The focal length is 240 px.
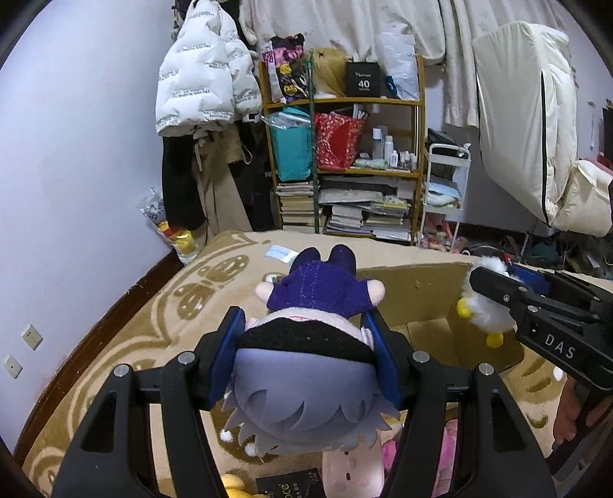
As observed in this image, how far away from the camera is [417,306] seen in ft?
0.908

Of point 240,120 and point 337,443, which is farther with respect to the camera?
point 240,120

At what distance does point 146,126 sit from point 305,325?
1.276 meters

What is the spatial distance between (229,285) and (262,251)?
0.131 meters

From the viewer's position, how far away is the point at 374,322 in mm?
98

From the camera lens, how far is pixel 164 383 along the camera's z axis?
57mm

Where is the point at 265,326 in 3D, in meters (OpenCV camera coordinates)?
(-0.016, 0.032, 0.093)

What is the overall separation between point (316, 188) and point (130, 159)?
900mm

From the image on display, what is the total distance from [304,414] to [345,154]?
3.325ft

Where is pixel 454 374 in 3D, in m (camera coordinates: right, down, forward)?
(0.055, 0.045, 0.064)

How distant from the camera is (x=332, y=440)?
0.237 ft

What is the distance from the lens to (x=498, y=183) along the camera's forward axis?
725mm

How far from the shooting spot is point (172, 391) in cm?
5.4

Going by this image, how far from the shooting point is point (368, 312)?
106 mm

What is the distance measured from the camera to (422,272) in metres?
0.245

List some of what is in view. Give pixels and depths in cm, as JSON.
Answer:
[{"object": "grey-haired doll", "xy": [306, 402], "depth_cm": 7.1}, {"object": "beige patterned blanket", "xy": [153, 326], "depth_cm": 34.3}]

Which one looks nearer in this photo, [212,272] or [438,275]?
[438,275]

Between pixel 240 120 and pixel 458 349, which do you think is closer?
pixel 458 349
